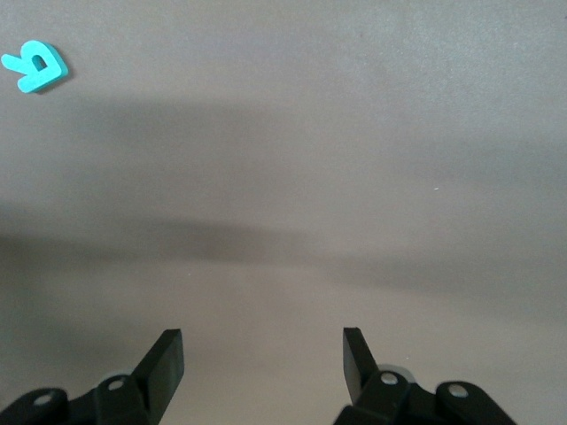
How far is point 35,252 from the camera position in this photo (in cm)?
28.1

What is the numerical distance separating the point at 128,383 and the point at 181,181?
0.557ft

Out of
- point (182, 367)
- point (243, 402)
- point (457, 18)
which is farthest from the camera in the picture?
point (243, 402)

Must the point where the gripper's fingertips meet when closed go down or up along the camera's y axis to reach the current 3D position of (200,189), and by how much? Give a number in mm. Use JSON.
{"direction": "up", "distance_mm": 78}

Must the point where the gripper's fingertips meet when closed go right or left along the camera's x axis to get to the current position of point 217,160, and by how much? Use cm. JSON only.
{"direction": "left", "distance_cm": 3.9}

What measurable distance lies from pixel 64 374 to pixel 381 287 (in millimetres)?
309

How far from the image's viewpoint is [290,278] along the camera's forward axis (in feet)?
0.931

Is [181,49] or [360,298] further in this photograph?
[360,298]

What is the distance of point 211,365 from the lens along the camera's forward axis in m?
0.318

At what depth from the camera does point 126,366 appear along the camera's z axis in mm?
319

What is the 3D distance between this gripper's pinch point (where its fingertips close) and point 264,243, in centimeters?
11.5

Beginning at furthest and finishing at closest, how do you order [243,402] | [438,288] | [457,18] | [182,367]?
[243,402], [438,288], [457,18], [182,367]

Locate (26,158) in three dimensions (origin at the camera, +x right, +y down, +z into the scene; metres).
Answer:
(-0.193, -0.042, 0.253)

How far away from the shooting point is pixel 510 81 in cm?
22.7

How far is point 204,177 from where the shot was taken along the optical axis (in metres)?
0.255

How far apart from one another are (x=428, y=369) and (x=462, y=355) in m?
0.033

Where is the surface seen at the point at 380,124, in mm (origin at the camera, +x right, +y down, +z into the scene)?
(66, -62, 238)

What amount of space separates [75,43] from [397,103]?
219 mm

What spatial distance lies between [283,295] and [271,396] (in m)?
0.115

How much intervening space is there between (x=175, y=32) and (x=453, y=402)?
243 millimetres

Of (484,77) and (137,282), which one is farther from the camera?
(137,282)

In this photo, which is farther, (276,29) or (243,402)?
(243,402)

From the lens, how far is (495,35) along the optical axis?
21.7 cm

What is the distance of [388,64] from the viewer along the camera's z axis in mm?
225

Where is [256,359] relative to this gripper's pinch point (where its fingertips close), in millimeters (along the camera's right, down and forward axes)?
(-16, 75, 151)

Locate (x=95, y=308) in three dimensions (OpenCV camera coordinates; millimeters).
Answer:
(-167, 83, 298)

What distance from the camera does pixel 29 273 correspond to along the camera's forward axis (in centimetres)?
28.7
